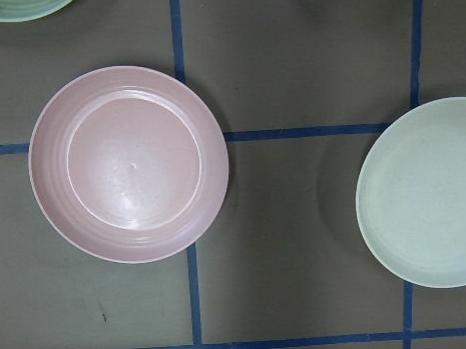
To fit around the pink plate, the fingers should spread 20.5 centimeters.
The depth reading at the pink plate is 49.7 centimeters.
